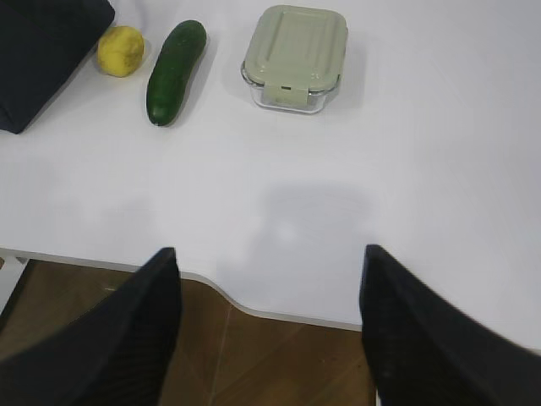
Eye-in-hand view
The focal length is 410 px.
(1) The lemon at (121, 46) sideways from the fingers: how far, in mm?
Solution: From here, 161 millimeters left.
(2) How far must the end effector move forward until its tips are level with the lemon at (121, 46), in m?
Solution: Approx. 0.41 meters.
